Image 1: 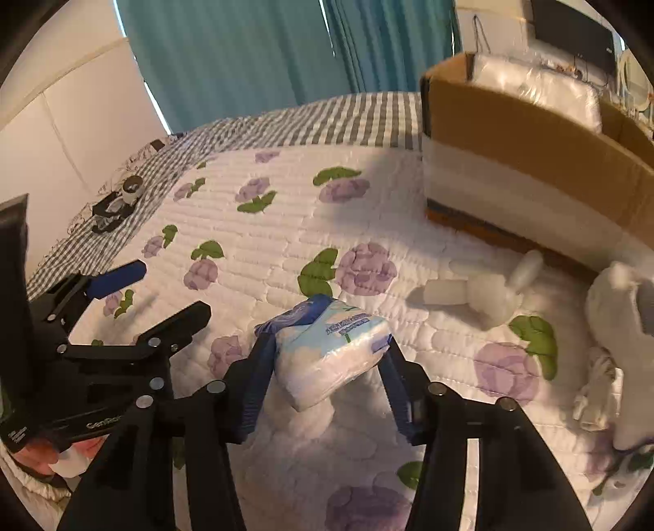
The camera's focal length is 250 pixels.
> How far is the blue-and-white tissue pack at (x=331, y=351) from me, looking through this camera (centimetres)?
9.5
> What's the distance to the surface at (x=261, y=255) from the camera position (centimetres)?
21.7
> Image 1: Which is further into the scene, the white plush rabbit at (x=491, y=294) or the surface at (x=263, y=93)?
surface at (x=263, y=93)
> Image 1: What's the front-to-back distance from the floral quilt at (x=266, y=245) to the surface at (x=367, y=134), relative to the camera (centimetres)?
6.6
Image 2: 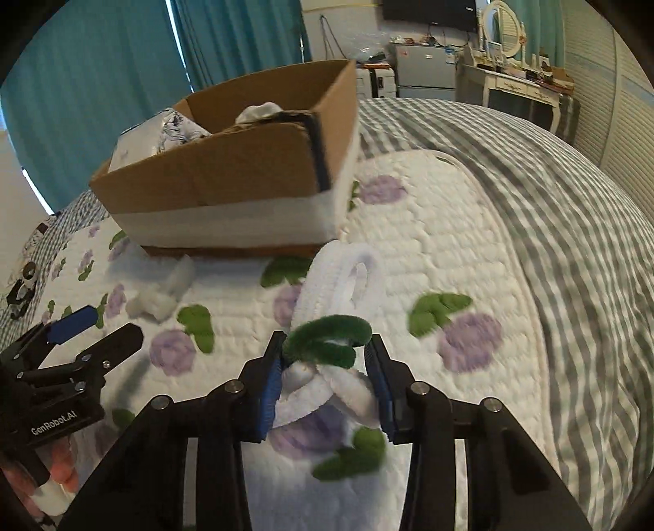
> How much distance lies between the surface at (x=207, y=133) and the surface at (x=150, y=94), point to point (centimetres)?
157.6
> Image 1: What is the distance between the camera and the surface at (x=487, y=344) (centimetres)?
12.3
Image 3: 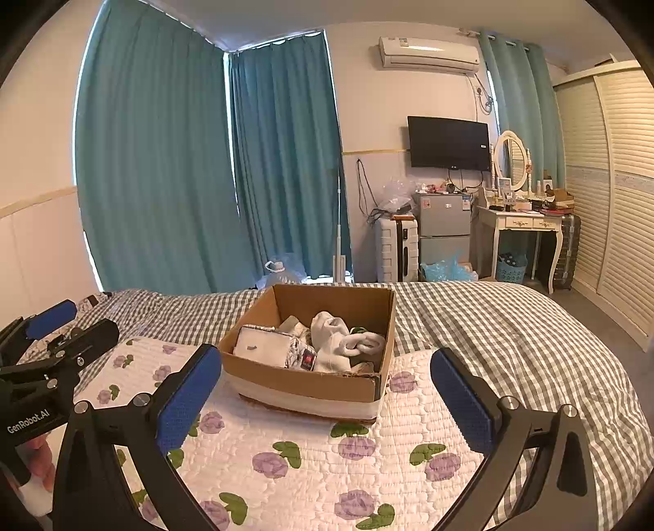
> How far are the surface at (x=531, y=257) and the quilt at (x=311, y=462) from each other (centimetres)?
251.5
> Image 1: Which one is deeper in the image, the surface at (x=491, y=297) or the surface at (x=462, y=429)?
surface at (x=491, y=297)
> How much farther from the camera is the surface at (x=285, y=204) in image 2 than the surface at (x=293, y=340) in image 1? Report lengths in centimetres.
3.7
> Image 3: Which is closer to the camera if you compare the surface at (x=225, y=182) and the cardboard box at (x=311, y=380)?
cardboard box at (x=311, y=380)
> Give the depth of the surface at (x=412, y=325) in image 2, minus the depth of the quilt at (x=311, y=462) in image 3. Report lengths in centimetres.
-9.8
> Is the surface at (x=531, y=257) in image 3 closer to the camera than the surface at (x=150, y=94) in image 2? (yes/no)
no
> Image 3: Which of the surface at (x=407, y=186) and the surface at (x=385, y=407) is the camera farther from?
surface at (x=407, y=186)
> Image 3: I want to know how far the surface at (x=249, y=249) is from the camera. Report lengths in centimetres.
226.0
